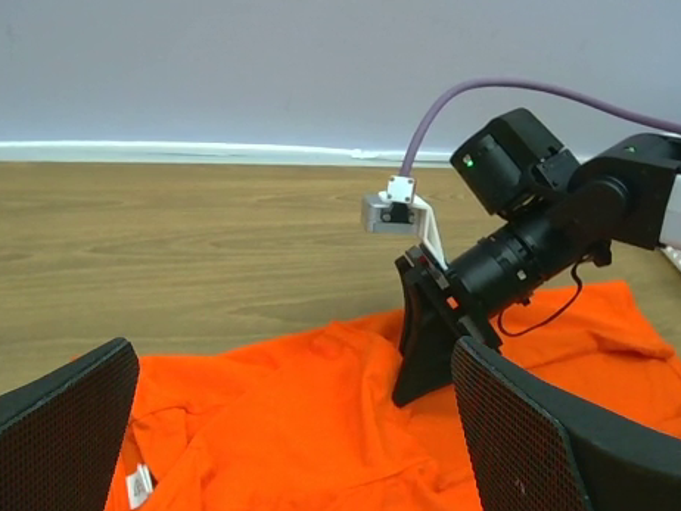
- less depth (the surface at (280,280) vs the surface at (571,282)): the surface at (280,280)
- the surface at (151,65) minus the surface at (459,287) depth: 21cm
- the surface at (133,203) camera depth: 62cm
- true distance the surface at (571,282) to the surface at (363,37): 38cm
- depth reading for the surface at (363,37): 69cm
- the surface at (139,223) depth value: 60cm
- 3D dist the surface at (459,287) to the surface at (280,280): 22cm
